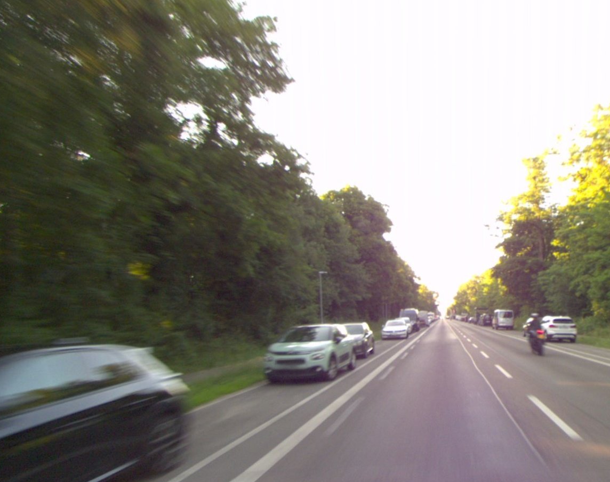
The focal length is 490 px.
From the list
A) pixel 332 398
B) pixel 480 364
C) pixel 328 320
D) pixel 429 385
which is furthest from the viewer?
pixel 328 320

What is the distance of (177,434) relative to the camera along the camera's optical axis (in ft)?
18.4

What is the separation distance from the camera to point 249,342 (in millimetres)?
26342

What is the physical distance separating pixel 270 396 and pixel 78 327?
6.34 m

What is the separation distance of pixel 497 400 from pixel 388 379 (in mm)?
4452

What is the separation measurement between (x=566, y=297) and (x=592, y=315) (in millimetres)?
2951

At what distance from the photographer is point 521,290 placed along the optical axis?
61.5 m

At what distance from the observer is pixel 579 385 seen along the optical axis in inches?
389

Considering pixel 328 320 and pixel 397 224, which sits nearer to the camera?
pixel 328 320

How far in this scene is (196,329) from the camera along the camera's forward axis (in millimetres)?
22417

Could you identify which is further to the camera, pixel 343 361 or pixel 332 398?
pixel 343 361

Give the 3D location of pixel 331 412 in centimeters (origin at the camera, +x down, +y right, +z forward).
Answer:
(310, 48, 876)

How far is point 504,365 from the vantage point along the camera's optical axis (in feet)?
48.0

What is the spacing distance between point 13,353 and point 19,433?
373 inches

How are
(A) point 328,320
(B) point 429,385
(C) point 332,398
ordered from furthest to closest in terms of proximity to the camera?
(A) point 328,320
(B) point 429,385
(C) point 332,398

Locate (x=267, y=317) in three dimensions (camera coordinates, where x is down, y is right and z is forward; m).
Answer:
(4.13, -1.77, 27.40)

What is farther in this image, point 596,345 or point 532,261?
point 532,261

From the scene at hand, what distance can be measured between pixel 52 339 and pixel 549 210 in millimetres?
56270

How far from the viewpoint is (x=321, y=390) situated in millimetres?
11637

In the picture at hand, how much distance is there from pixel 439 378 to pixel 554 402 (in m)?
4.77

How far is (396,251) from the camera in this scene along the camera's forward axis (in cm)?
6514

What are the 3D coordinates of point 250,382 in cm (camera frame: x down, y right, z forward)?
(389, -140, 1389)

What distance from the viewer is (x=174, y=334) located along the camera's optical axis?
71.9 feet
